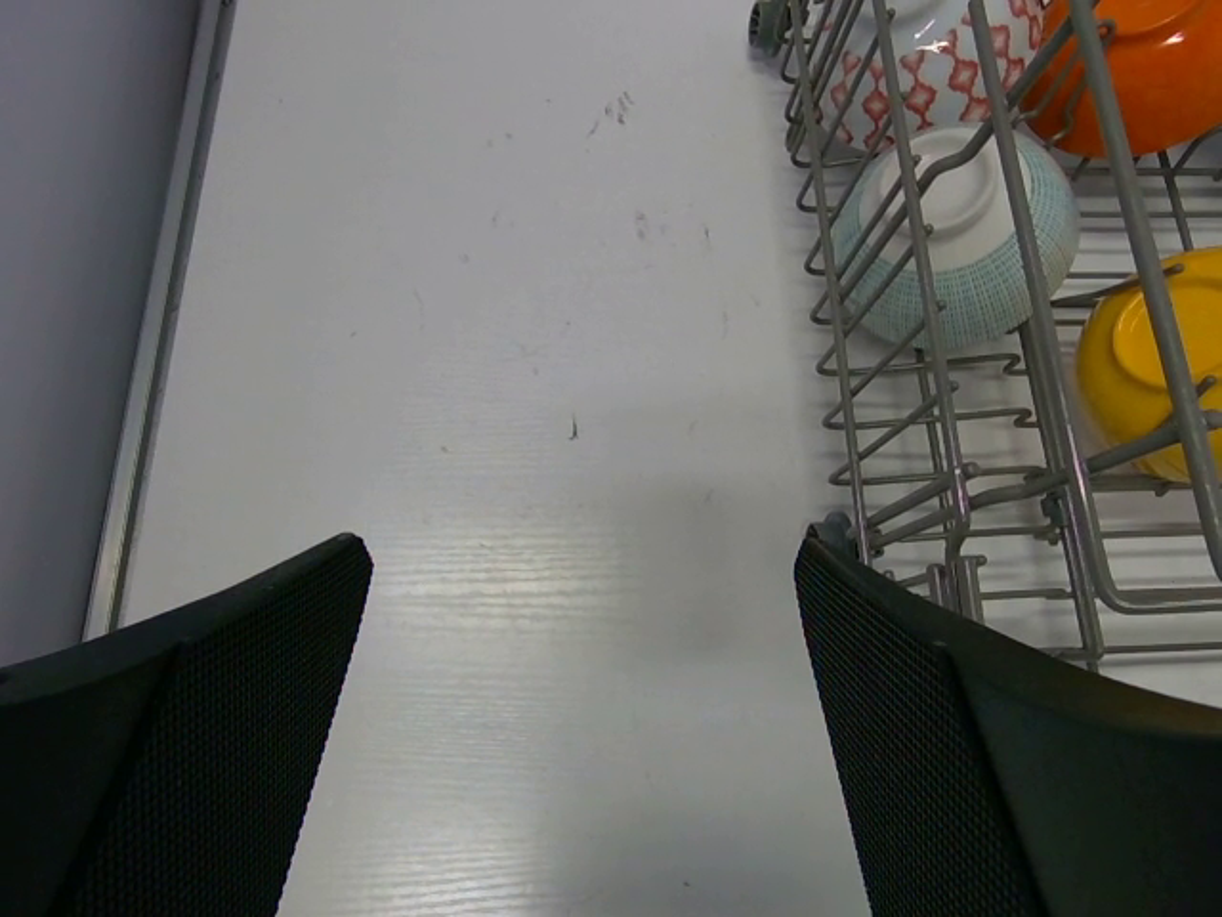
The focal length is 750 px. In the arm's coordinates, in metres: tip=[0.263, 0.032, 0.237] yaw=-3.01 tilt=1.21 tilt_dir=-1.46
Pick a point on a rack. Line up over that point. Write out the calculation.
Rack: at (986, 501)
Spot straight below the gripper: (573, 650)
Error right in the image ~ 0.129 m
Error up in the image ~ 0.034 m
Image right, in the arm's axes = (cos(yaw), sin(yaw)) = (cos(-3.01), sin(-3.01)) = (-0.991, -0.131)
Image up, in the arm's axes = (-sin(yaw), cos(yaw)) = (0.131, -0.991)
Move = error right * image right + error up * image up = 0.129 * (-0.991, -0.131) + 0.034 * (0.131, -0.991) = (-0.123, -0.051) m
Target = tip + move = (0.263, 0.032) + (-0.123, -0.051) = (0.140, -0.019) m
Distance to move = sqrt((-0.123)**2 + (-0.051)**2) = 0.133 m
Lined up before moving (within 0.02 m)? 0.133 >= 0.02, so no
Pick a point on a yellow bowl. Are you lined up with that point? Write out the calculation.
Yellow bowl: at (1121, 383)
Spot straight below the gripper: (573, 650)
Error right in the image ~ 0.245 m
Error up in the image ~ 0.113 m
Image right, in the arm's axes = (cos(yaw), sin(yaw)) = (cos(-3.01), sin(-3.01)) = (-0.991, -0.131)
Image up, in the arm's axes = (-sin(yaw), cos(yaw)) = (0.131, -0.991)
Move = error right * image right + error up * image up = 0.245 * (-0.991, -0.131) + 0.113 * (0.131, -0.991) = (-0.228, -0.144) m
Target = tip + move = (0.263, 0.032) + (-0.228, -0.144) = (0.035, -0.112) m
Distance to move = sqrt((-0.228)**2 + (-0.144)**2) = 0.270 m
Lined up (within 0.02 m)? 0.270 >= 0.02, so no
